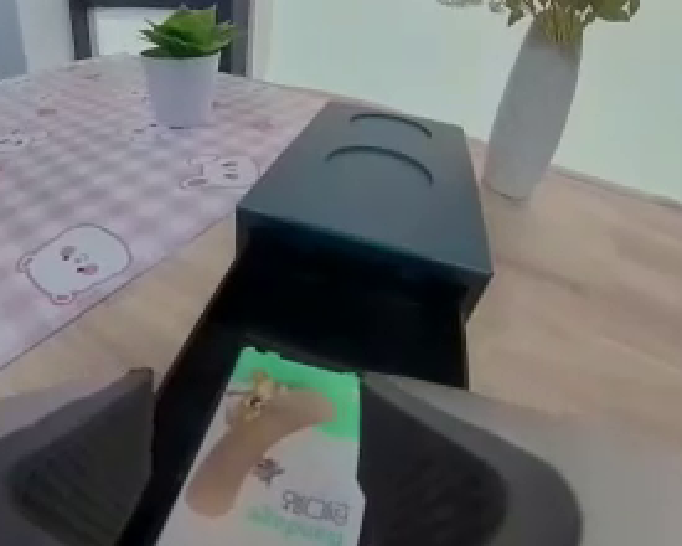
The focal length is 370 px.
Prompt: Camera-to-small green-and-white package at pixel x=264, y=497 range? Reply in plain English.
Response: The camera is 144mm from the small green-and-white package at pixel x=264, y=497.

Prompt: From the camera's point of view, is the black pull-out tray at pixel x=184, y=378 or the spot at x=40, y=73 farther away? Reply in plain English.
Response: The spot at x=40, y=73, I'd say.

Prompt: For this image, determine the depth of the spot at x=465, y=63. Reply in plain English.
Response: Approximately 851mm.

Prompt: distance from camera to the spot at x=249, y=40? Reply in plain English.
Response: The spot at x=249, y=40 sits about 1004mm away.

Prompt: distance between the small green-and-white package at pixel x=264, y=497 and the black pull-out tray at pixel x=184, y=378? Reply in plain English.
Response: I'd say 61mm.

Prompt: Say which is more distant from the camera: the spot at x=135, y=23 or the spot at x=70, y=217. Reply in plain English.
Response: The spot at x=135, y=23 is the farther one.

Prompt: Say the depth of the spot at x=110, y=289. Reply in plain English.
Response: I'd estimate 232mm.

